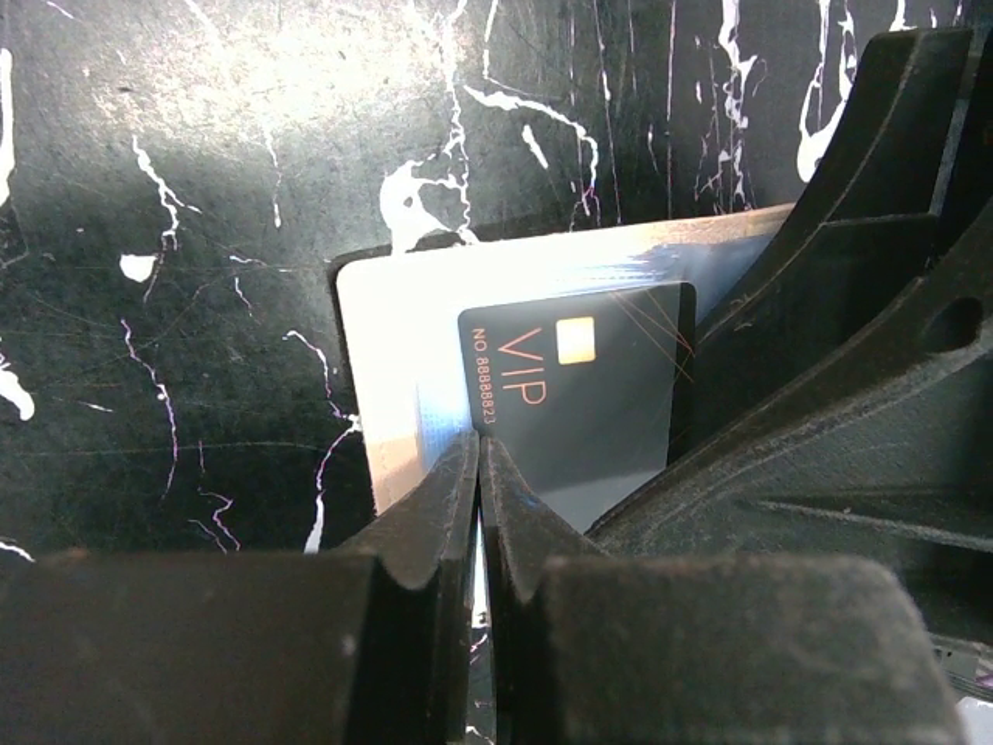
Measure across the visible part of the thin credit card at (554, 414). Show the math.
Physical size ≈ 5.5 cm
Edge pixels: (474, 425), (691, 396)
Size in pixels = √((691 - 474)² + (425 - 396)²) = 219 px
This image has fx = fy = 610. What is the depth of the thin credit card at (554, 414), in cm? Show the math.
Depth = focal length · physical size / size in pixels = 610 · 5.5 / 219 = 15.3 cm
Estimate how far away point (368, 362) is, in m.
0.139
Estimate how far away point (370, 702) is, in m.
0.032
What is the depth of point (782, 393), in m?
0.111
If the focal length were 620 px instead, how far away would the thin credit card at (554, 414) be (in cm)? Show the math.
Depth = focal length · physical size / size in pixels = 620 · 5.5 / 219 = 15.6 cm
